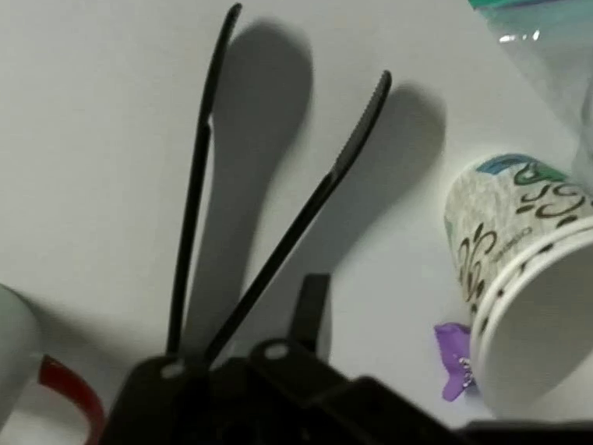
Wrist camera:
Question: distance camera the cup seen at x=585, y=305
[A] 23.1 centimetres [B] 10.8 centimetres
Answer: [A]

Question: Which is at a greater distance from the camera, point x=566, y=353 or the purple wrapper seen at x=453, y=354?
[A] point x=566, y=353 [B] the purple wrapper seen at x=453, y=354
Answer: [B]

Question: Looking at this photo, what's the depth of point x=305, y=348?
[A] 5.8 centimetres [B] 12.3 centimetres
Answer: [B]

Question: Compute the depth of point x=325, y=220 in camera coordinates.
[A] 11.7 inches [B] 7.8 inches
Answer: [A]

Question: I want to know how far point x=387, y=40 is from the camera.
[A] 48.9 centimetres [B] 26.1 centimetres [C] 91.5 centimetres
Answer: [B]

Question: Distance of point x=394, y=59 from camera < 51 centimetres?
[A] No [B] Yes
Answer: [B]

